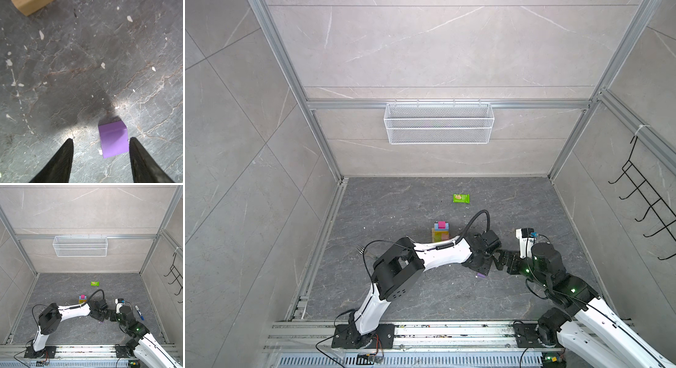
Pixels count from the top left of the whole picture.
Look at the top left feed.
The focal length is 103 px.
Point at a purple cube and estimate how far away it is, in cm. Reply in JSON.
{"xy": [114, 140], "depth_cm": 10.9}
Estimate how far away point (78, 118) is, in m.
0.113
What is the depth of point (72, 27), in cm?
9.5
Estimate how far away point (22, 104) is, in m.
0.100
